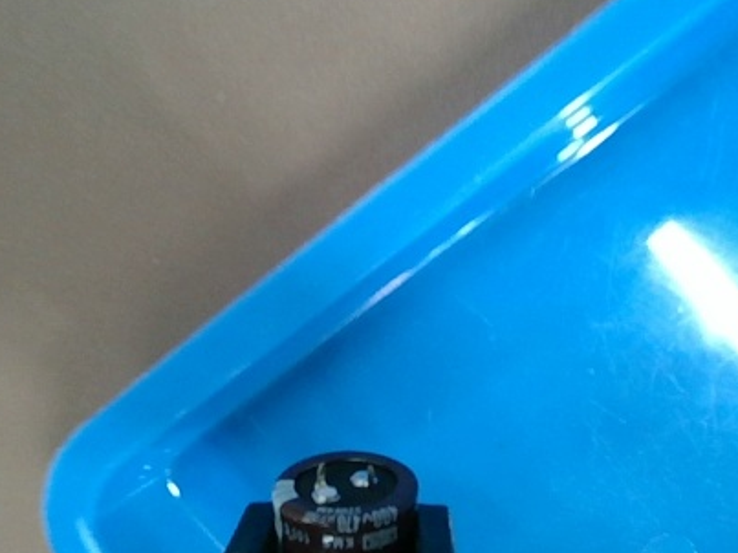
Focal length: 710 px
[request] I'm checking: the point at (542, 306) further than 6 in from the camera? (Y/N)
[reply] Y.
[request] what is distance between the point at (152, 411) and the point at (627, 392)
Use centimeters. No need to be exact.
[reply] ~12 cm
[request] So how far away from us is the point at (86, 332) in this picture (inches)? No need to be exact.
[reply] That's 8 in.
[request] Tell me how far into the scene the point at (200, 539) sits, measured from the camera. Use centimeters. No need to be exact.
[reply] Somewhere near 21 cm.
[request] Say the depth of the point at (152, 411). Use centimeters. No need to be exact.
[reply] The depth is 18 cm.
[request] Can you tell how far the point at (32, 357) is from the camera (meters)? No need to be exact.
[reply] Somewhere near 0.21 m.
